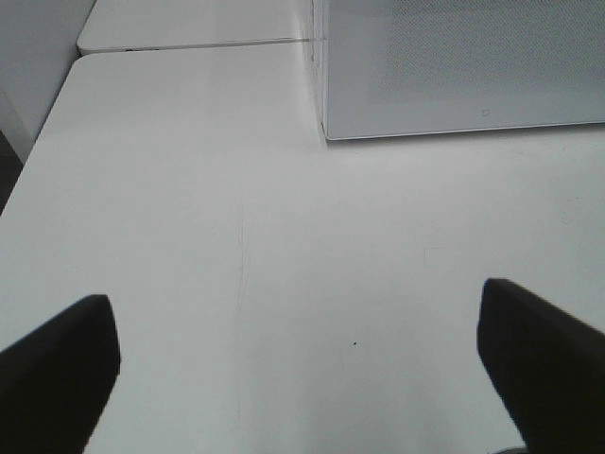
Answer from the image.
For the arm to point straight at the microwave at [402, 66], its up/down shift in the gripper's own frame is 3.7 cm up.
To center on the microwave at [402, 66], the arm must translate right.
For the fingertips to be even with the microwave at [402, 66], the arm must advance 37.5 cm.
